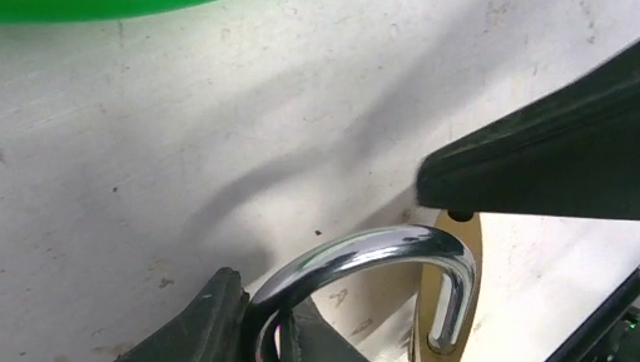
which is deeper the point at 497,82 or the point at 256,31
the point at 497,82

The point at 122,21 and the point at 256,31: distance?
33mm

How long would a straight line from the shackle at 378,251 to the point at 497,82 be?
121mm

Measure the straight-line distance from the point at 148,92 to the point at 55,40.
21mm

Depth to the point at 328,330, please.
98mm

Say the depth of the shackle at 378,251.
111mm

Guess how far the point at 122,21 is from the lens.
106mm

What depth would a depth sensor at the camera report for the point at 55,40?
99mm

